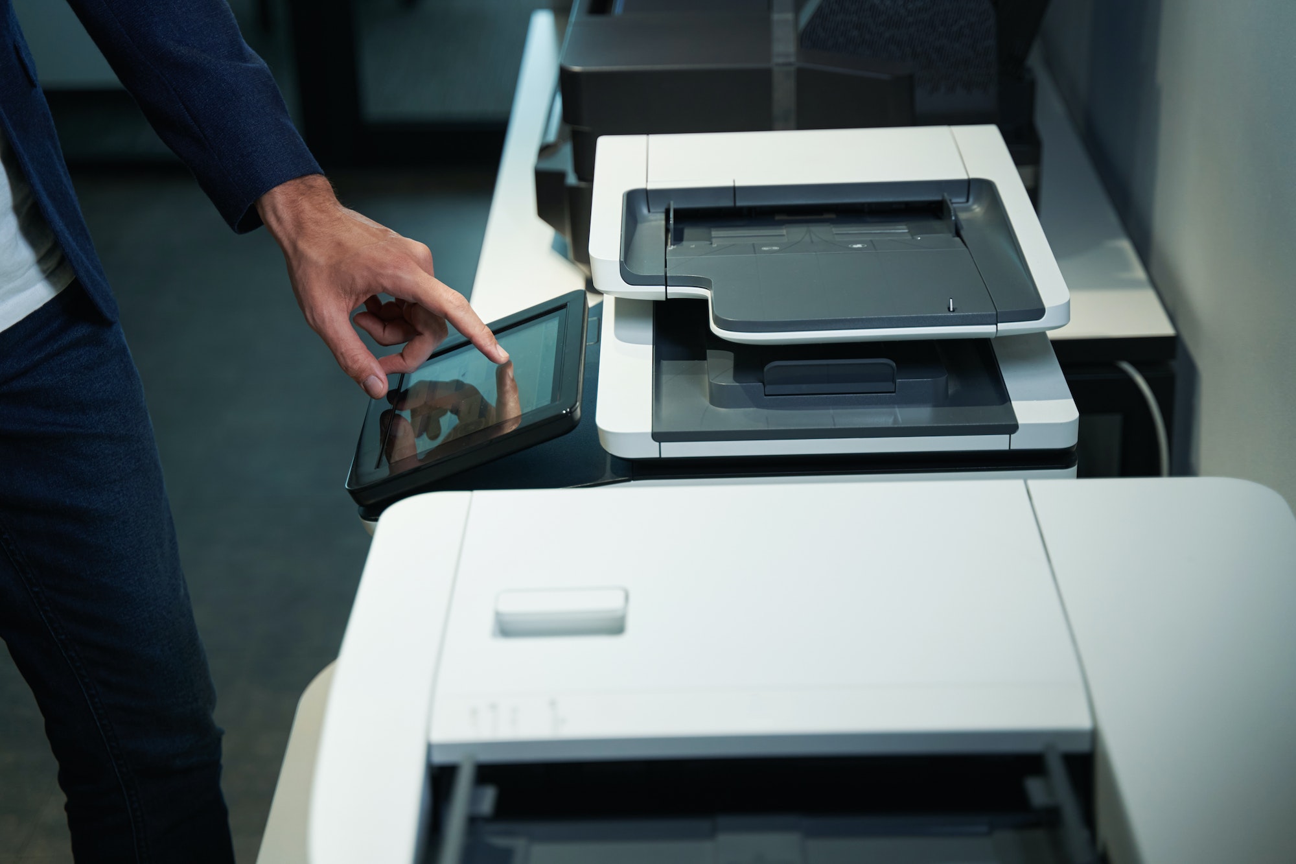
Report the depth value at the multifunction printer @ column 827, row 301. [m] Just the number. 1.538
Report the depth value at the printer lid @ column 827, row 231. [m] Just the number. 1.697
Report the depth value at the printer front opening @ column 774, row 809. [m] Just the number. 1.212
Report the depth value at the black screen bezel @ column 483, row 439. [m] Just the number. 1.514
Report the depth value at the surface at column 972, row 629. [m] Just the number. 1.221
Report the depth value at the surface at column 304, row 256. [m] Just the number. 1.678
